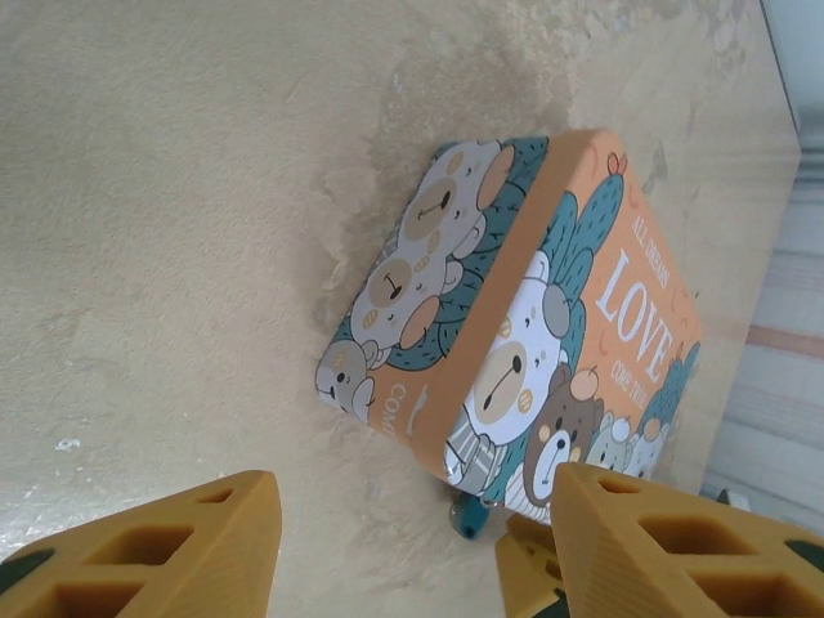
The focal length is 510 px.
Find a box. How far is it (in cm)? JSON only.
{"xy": [514, 321], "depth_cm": 15.3}
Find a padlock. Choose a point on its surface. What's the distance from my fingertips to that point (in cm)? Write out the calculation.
Where the fingertips would meet: pixel (418, 495), depth ≈ 9.3 cm
Padlock: pixel (470, 518), depth ≈ 26.2 cm
Ahead = object depth − fingertip depth = 26.2 − 9.3 = 16.9 cm
Right of the fingertips ≈ 3.1 cm
Down from the fingertips ≈ 7.4 cm
Total distance = √(ahead² + right² + down²) = √(16.9² + 3.1² + 7.4²) = 18.7 cm
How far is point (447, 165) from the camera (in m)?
0.205
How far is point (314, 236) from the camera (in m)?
0.185
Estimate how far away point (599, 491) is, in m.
0.078
